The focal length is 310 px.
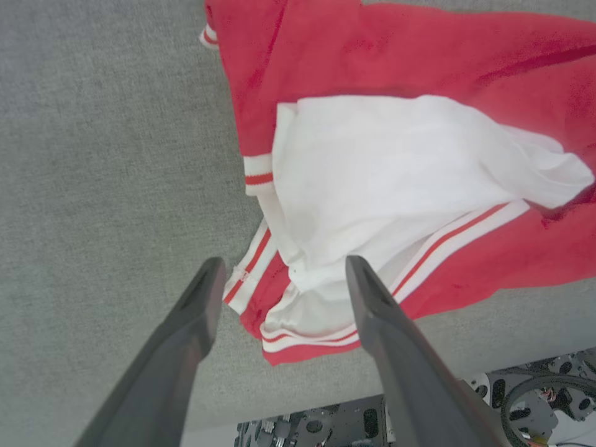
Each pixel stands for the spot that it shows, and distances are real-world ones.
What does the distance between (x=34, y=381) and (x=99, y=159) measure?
0.17 m

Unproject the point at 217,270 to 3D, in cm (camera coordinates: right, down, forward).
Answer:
(-2.6, 1.5, 9.9)

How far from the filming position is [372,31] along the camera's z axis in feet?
0.51

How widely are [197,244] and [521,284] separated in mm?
213

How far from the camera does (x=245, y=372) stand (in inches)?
8.76

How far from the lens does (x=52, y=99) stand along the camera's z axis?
0.16 m

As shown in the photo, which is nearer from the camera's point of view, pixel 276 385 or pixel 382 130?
pixel 382 130

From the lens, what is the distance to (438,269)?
190 mm

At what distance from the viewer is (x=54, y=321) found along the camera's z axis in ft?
0.63

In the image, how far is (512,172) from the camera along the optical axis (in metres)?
0.17

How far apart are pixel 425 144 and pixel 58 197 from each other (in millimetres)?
212

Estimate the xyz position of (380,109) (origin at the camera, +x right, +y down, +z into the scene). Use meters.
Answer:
(0.044, -0.060, 0.160)

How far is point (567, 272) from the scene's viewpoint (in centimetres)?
20.6

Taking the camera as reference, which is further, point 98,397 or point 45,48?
point 98,397

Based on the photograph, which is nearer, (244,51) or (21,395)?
(244,51)

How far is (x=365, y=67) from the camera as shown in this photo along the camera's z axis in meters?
0.16

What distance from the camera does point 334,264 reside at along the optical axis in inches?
6.79

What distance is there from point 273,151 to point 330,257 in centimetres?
6.7

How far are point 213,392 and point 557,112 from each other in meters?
0.29

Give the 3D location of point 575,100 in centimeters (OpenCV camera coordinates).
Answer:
(15.6, -6.9, 16.7)

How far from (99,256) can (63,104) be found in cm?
9.0
